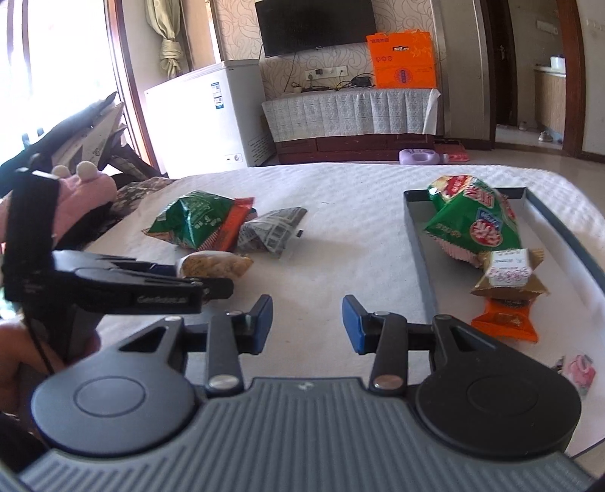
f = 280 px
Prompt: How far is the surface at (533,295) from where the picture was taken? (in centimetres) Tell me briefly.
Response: Maybe 14.7 cm.

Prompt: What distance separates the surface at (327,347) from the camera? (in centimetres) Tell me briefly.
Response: Approximately 20.3 cm.

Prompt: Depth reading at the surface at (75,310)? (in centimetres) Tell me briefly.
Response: Its depth is about 13.7 cm.

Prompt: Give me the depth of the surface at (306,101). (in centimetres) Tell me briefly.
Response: 178.9 cm.

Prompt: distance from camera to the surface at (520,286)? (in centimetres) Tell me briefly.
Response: Its depth is about 14.9 cm.

